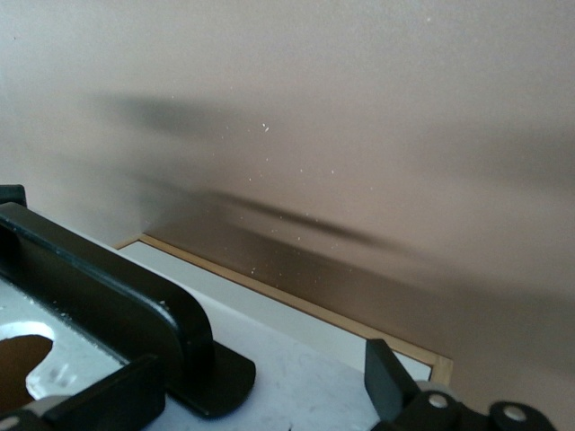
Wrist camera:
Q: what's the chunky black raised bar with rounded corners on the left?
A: looks like a black handle
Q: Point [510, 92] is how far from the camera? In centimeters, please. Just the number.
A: 17.4
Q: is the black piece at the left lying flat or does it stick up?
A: it sticks up from the pale surface it's on.
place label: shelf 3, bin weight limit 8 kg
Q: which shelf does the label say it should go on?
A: it should go on shelf 3.
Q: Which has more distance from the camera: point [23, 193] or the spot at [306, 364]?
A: point [23, 193]
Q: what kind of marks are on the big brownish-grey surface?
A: it has small pale specks scattered over it.
